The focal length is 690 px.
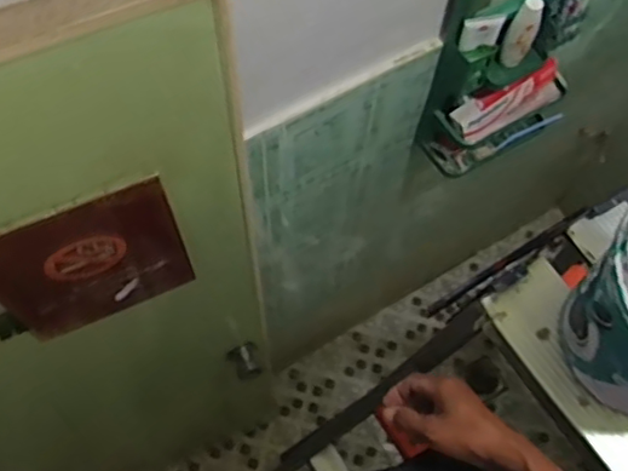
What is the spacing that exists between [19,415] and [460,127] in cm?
173.4

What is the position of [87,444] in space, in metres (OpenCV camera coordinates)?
(-0.735, 0.678, 2.272)

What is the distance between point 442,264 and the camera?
2.608 m

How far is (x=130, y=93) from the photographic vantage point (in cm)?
59.5

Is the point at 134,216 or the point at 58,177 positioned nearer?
the point at 58,177

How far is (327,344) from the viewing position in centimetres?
257.4

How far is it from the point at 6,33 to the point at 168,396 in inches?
79.91

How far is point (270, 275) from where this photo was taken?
63.67 inches

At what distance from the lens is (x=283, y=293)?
1.778m

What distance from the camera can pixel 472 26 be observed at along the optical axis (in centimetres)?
103.6

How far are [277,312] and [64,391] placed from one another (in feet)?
2.883

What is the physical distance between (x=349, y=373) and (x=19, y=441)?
110.3 centimetres

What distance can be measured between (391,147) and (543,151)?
105.1 centimetres

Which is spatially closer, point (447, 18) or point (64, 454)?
point (447, 18)

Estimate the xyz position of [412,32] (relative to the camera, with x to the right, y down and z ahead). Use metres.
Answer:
(0.147, -0.305, 1.027)

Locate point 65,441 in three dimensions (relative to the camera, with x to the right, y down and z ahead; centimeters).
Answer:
(-80.3, 66.5, 226.6)

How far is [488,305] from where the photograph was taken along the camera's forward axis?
0.683m

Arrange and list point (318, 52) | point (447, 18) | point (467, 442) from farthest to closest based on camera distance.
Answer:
point (447, 18)
point (318, 52)
point (467, 442)

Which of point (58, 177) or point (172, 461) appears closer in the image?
point (58, 177)

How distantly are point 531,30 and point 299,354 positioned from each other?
5.074 feet

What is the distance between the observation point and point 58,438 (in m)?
2.257

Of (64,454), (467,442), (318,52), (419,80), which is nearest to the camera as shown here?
(467,442)

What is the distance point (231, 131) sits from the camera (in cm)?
67.7
